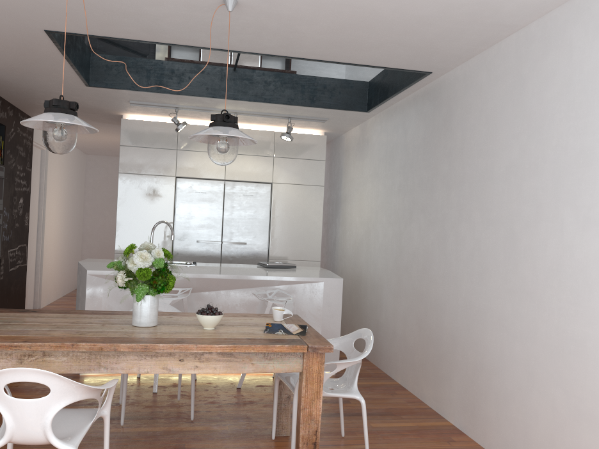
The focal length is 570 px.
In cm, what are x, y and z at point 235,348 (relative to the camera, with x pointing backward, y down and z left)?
(-261, 57, 30)

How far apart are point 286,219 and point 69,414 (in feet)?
14.6

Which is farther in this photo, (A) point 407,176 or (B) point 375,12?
(A) point 407,176

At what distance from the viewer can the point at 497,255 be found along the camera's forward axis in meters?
3.42

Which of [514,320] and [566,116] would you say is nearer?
[566,116]

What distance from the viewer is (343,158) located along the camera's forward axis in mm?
7076

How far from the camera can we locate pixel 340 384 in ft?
11.0

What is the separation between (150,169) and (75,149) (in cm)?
397

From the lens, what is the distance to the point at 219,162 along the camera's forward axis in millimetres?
3046

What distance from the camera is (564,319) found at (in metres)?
2.78

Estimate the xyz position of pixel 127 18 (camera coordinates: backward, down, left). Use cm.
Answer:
(-345, -125, 104)

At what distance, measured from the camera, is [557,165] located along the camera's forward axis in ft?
9.52

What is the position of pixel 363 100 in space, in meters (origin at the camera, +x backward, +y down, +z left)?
(-5.72, -1.25, -0.65)

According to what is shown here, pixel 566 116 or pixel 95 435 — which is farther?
pixel 95 435

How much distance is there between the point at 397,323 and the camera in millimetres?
4972

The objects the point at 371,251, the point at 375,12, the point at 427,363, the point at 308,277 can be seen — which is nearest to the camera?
the point at 375,12

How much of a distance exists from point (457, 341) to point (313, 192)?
3359 mm

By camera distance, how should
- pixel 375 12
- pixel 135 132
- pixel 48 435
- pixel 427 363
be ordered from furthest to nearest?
pixel 135 132 → pixel 427 363 → pixel 375 12 → pixel 48 435

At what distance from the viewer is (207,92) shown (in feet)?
17.8

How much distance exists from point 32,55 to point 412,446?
3.89 m

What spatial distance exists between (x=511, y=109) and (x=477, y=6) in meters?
0.66

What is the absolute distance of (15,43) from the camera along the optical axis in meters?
4.06

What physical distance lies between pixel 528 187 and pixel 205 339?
1.92m
